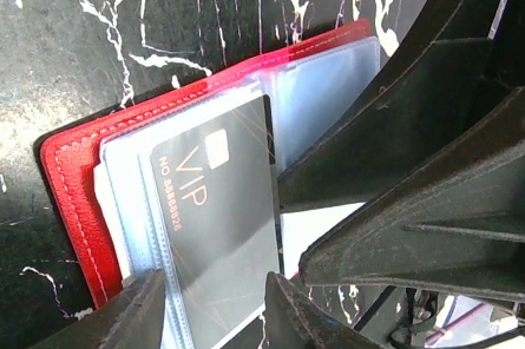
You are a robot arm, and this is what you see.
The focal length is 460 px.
- Is the arm lined up on the dark VIP card at (212,171), give or take 0.38 inches?
- no
